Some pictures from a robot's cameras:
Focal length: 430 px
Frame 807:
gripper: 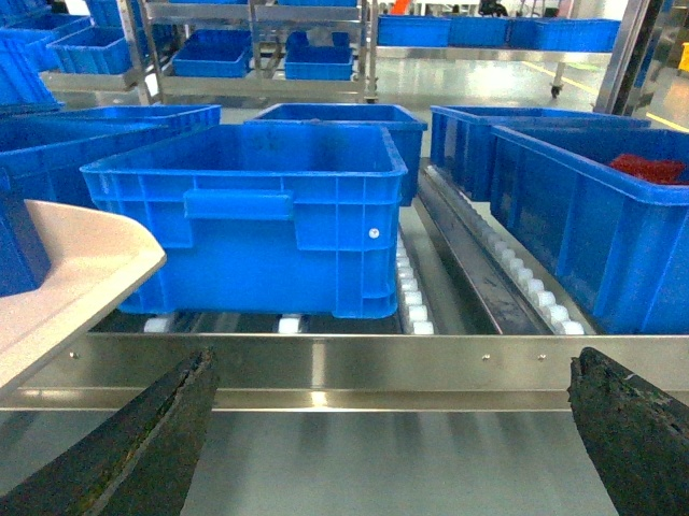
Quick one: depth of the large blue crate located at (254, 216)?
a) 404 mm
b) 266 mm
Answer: a
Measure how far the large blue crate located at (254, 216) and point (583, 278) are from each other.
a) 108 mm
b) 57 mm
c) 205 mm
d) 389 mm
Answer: d
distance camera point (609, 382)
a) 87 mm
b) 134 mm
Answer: a
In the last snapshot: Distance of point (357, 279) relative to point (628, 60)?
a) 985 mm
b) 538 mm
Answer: a
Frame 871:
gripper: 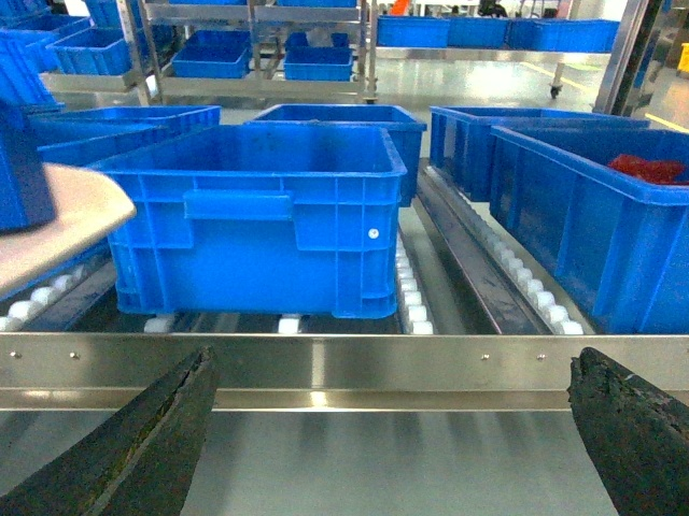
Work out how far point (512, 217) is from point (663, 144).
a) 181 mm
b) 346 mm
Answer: b
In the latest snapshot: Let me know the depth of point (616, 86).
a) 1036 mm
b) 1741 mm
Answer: a
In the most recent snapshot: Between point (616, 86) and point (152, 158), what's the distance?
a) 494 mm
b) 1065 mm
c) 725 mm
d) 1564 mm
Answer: b
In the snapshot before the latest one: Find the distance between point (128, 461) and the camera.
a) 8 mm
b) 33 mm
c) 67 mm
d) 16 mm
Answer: c
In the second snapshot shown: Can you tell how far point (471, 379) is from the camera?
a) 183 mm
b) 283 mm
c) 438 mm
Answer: c
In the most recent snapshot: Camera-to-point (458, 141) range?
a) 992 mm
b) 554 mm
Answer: a
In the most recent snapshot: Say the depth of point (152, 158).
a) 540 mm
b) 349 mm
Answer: a
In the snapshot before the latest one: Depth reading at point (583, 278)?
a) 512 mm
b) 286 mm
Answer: a
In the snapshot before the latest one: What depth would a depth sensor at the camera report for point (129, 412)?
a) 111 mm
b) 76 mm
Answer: b
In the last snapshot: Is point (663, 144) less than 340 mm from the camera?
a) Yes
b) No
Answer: b
